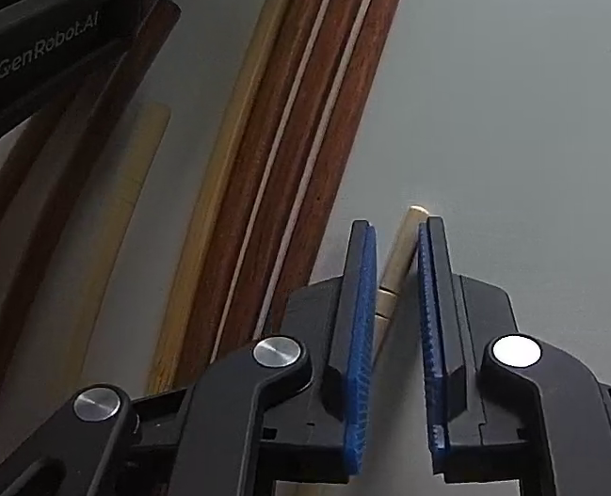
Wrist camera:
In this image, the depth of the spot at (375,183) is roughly 13 cm.
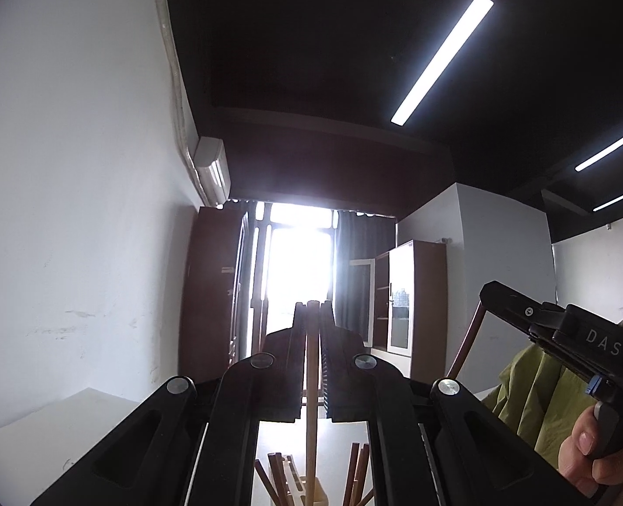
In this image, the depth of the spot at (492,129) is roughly 220 cm.
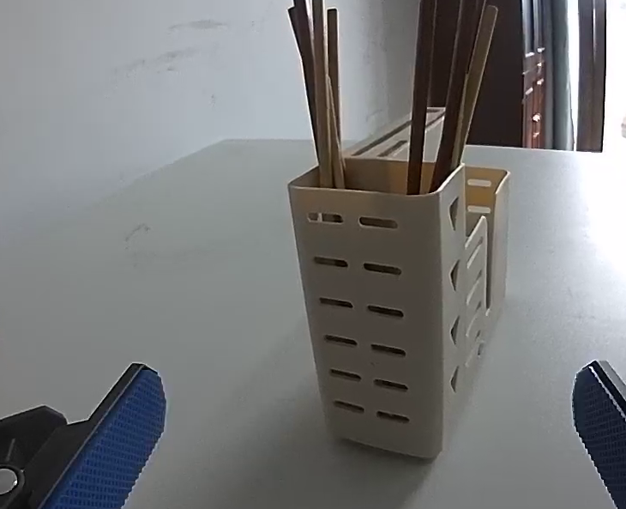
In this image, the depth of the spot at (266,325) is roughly 45 cm.
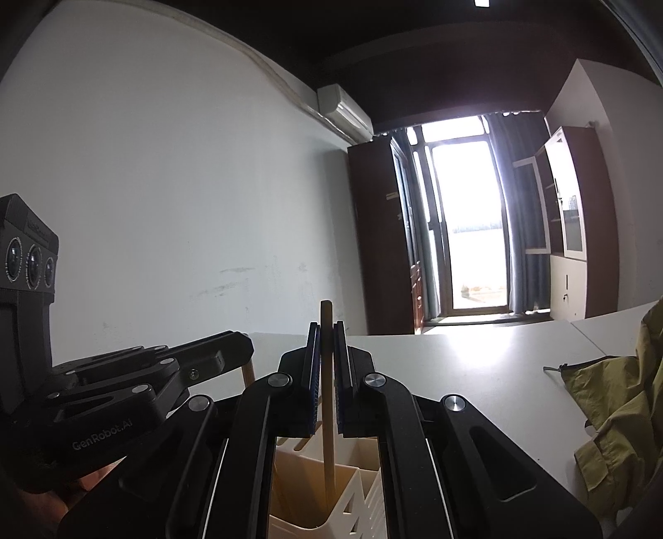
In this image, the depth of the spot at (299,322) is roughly 140 cm.
